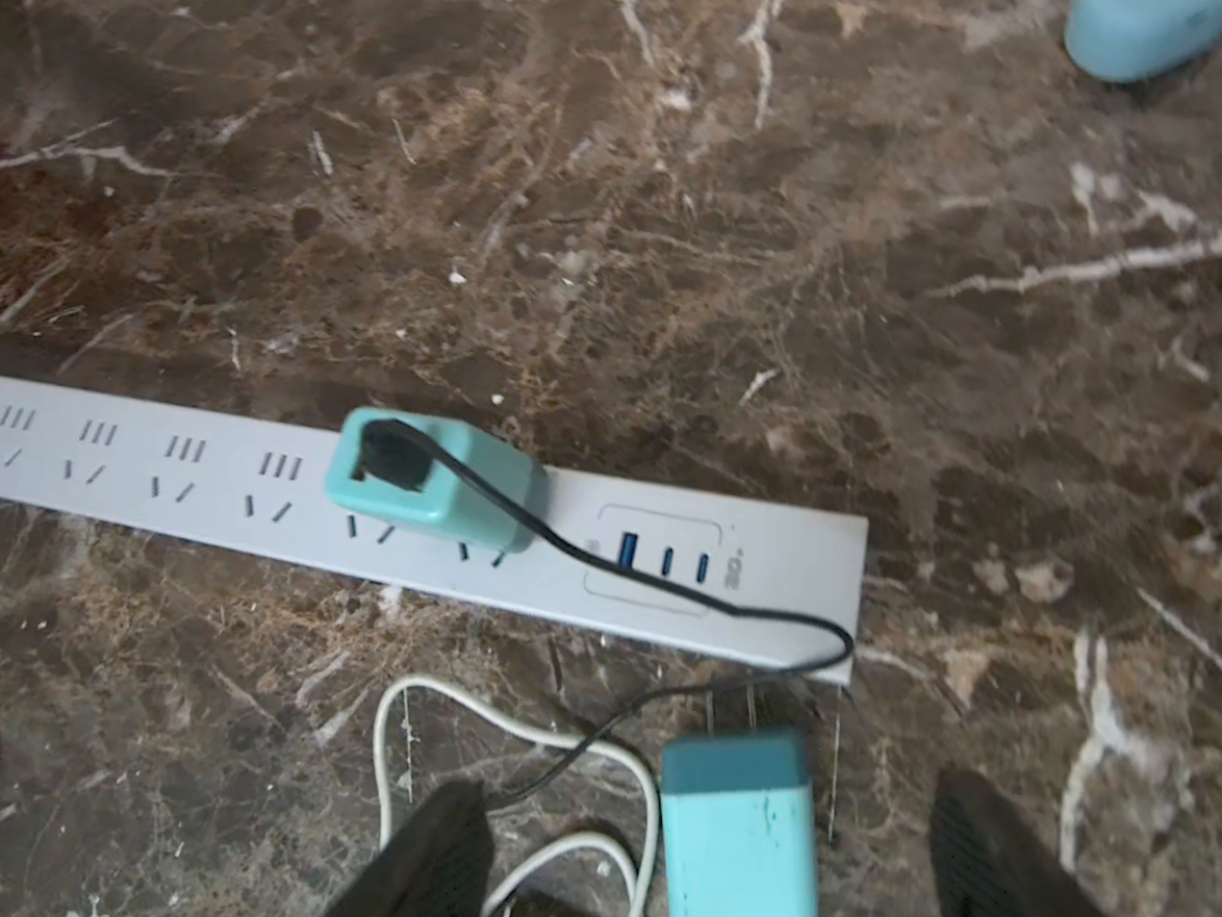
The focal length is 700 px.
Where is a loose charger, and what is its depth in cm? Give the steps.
Position in the image: (742, 835)
Endpoints: (668, 892), (818, 882)
Size in pixels = √((818 - 668)² + (892 - 882)²) = 150 px
True size ≈ 4.1 cm
Depth = focal length × true size / size in pixels = 700 × 4.1 / 150 = 19.1 cm
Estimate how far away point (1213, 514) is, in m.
0.213
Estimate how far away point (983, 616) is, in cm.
21.7
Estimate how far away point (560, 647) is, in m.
0.240
